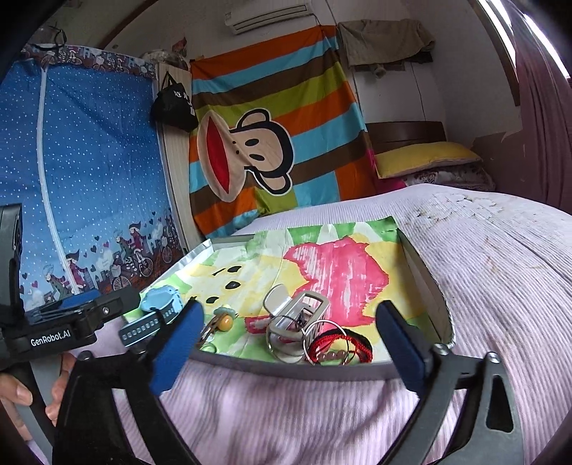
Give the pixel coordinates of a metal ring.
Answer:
(325, 340)

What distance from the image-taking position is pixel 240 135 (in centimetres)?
139.6

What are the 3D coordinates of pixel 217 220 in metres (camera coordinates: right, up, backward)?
(-0.450, 0.134, -1.362)

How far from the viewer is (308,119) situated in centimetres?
138.8

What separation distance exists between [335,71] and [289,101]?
1.398ft

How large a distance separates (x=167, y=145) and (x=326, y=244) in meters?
1.31

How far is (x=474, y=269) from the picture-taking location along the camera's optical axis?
0.19 metres

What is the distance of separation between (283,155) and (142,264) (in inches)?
44.02

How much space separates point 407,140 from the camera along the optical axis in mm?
1328

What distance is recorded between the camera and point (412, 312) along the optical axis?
0.19m

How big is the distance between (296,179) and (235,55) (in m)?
1.22

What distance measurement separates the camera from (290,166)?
56.53 inches

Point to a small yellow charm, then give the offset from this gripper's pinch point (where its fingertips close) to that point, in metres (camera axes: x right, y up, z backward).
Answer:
[225,322], offset (-0.066, -0.048, -0.085)

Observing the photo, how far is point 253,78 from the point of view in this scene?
134.5 centimetres

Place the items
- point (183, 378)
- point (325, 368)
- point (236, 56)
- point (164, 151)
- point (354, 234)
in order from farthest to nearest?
point (236, 56) > point (164, 151) > point (354, 234) > point (183, 378) > point (325, 368)

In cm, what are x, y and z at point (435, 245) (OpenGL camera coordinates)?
(21.7, -0.6, -26.9)

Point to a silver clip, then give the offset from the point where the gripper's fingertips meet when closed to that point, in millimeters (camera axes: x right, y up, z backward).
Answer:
(297, 315), offset (8, -30, -61)

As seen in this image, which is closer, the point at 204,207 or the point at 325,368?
the point at 325,368

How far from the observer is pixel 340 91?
125.0 cm

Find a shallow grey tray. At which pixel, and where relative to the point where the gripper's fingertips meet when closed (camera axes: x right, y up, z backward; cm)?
(286,365), offset (-0.2, -5.1, -0.9)

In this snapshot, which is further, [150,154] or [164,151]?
[164,151]

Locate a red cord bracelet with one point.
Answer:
(354,347)
